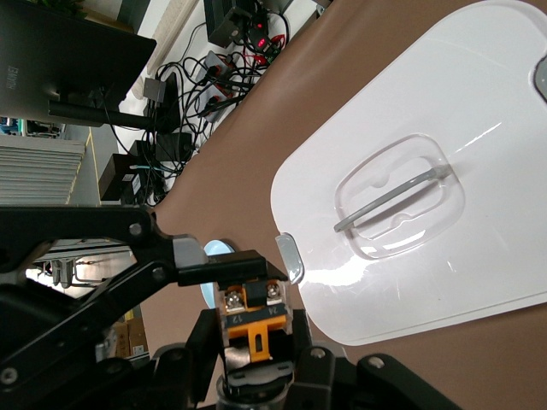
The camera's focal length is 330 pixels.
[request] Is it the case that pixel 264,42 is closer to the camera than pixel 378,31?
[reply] No.
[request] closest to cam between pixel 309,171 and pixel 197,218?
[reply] Pixel 309,171.
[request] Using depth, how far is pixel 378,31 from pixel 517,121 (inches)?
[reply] 12.7 in.
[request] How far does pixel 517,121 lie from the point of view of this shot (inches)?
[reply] 9.4 in.
